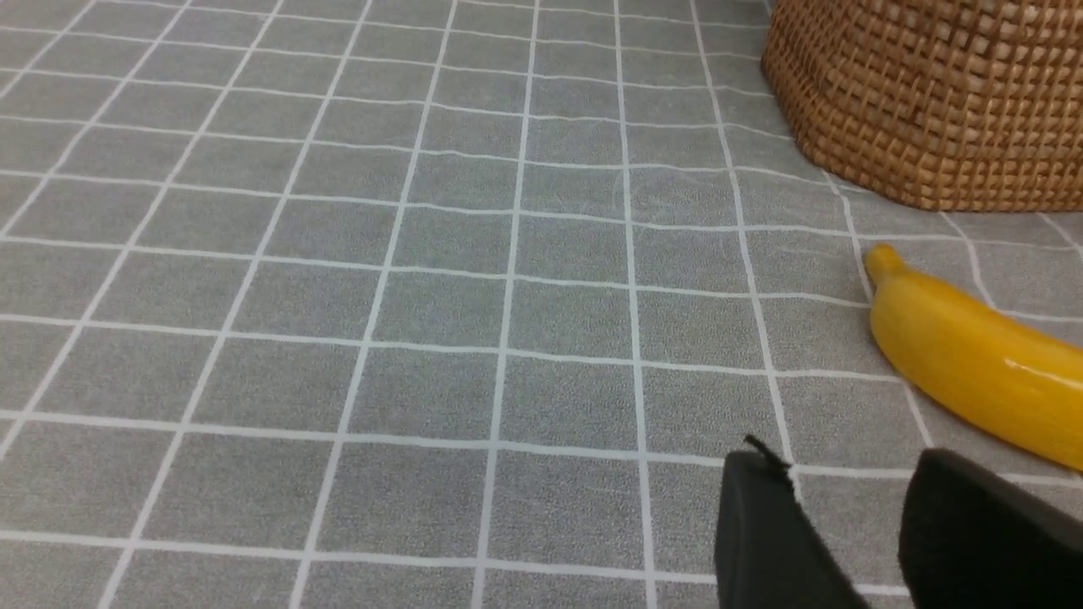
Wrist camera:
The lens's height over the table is 8 inches.
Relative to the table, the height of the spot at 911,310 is 1 inch.
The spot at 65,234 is 0 inches above the table.
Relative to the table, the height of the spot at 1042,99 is 2 inches.
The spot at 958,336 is 1 inch above the table.
